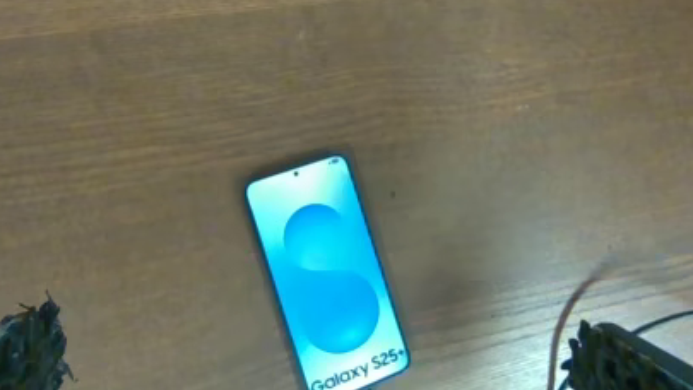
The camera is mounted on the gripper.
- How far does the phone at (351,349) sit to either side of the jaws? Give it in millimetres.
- Right: 16mm.
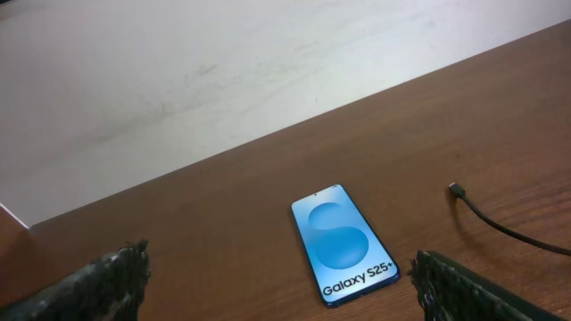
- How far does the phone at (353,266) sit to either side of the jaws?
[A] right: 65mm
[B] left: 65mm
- [A] right: 65mm
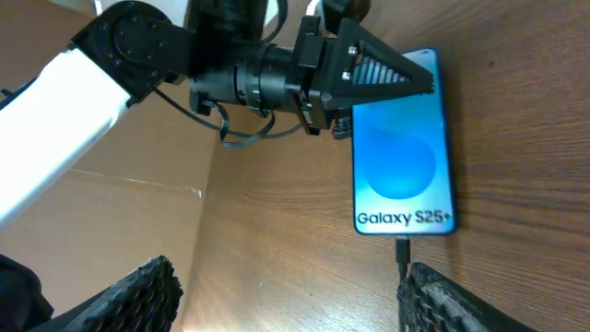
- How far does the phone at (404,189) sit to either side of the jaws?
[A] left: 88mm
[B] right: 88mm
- [B] right: 88mm
